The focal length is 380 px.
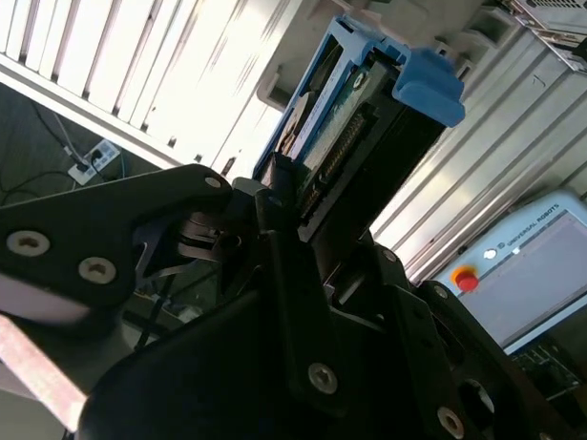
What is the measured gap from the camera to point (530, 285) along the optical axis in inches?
22.63

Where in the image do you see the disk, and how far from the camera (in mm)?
[351, 115], 113 mm

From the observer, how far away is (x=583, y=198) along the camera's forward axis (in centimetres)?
53.3

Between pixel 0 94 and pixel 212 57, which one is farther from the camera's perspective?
pixel 0 94

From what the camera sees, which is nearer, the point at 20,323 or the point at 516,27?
the point at 20,323

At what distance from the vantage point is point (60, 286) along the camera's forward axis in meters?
0.063

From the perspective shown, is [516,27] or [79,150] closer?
[516,27]

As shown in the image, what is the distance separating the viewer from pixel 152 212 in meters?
0.088

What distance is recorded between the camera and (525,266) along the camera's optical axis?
21.81 inches

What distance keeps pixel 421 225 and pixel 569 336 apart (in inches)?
69.48

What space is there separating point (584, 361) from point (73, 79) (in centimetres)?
240.4

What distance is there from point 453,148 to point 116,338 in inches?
19.98

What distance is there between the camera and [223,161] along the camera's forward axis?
519mm

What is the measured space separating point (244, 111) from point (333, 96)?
1.188 feet

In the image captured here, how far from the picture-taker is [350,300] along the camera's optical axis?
123mm

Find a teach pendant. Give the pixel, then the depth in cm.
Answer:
(548, 266), 55.5 cm

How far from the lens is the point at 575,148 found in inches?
19.47

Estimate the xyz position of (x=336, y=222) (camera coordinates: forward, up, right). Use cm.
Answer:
(11.8, -0.1, 1.3)

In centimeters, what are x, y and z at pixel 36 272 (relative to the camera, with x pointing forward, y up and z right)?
(6.3, -0.9, -4.3)
